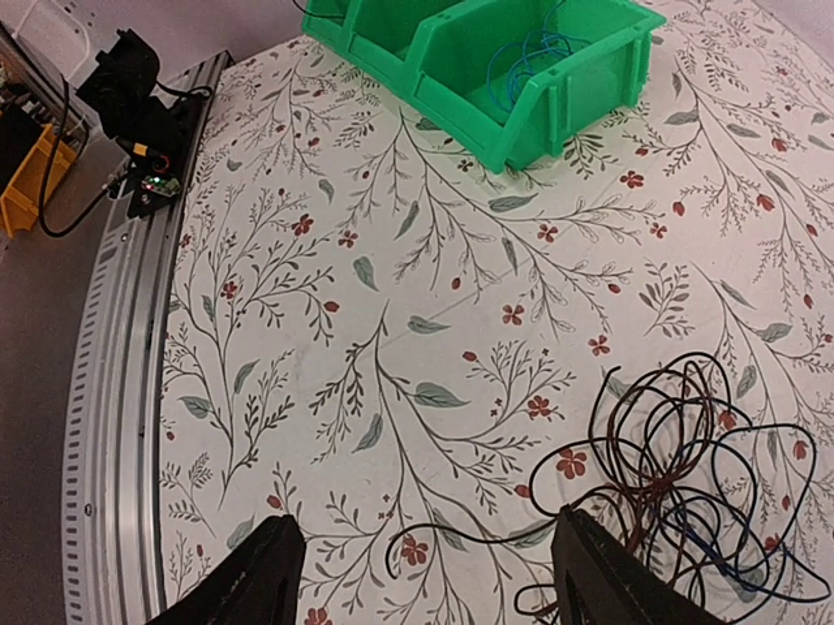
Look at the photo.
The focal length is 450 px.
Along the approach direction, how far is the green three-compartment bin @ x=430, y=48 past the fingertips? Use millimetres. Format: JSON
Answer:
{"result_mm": 296}
